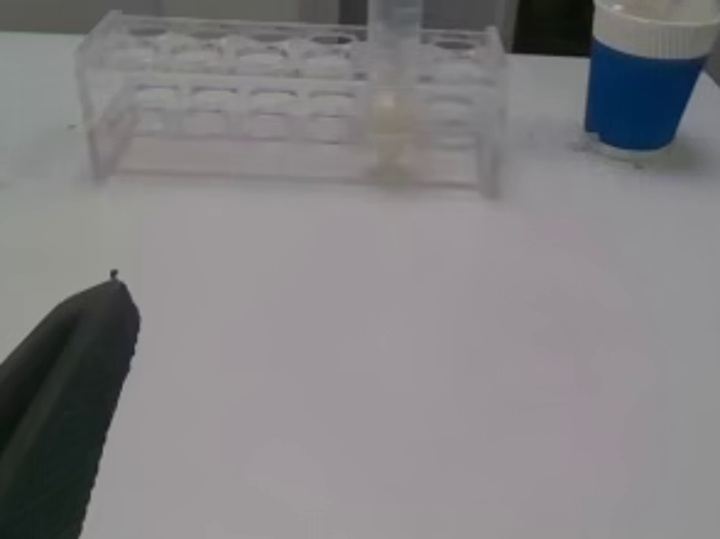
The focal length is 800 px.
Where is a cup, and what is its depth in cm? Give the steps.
Position in the image: (657, 35)
Edges: (592, 66), (696, 76)
Span in the image = √((696 − 592)² + (76 − 66)²) = 104 px
Physical span ≈ 6.2 cm
Depth = focal length × physical span / span in the image = 800 × 6.2 / 104 = 47.7 cm
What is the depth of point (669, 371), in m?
0.350
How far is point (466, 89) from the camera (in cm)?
44.3
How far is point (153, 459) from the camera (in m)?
0.299
